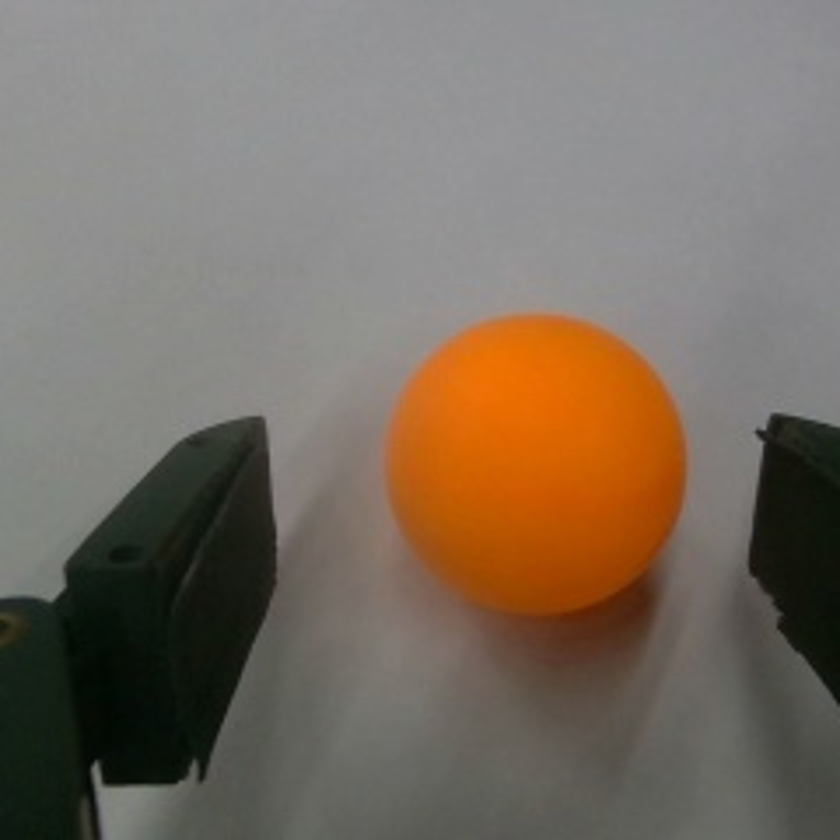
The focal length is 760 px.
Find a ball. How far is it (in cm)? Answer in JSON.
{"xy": [537, 463], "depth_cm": 8.7}
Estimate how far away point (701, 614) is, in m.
0.116
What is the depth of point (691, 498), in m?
0.128
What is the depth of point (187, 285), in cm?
14.5
